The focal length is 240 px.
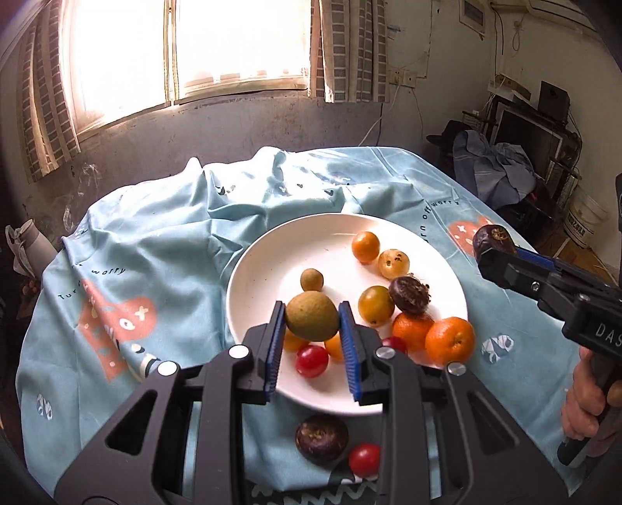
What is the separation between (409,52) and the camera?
2.617 feet

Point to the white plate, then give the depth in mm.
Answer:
(272, 256), 285 mm

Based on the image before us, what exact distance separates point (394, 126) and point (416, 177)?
75.7cm

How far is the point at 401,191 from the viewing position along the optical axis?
0.397 m

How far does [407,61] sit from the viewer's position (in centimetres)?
83.0

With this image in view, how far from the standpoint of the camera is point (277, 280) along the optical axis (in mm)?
271

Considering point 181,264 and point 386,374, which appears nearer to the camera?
point 386,374

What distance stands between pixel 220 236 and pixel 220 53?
82.6 cm

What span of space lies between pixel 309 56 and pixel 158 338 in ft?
3.020

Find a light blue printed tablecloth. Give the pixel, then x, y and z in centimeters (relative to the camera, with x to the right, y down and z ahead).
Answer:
[156, 264], at (-19.1, 2.3, 24.9)

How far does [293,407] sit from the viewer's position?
0.171m

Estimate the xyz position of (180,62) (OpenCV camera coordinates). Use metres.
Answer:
(-0.483, -0.679, 0.585)

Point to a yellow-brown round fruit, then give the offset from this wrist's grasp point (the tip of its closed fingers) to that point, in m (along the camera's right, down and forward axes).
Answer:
(312, 316), offset (0.001, -0.002, -0.023)

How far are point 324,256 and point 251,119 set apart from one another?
80.8 cm

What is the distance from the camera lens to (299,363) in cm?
18.0

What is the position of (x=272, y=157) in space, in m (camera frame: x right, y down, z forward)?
(-0.084, -0.193, 0.492)

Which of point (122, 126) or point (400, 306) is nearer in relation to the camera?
point (400, 306)

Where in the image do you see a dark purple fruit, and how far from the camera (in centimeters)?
(321,438), 13.8 centimeters

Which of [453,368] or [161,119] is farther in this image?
[161,119]

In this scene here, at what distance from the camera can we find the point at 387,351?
0.078 meters

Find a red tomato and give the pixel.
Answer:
(364,459)

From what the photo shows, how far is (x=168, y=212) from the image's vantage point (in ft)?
1.255
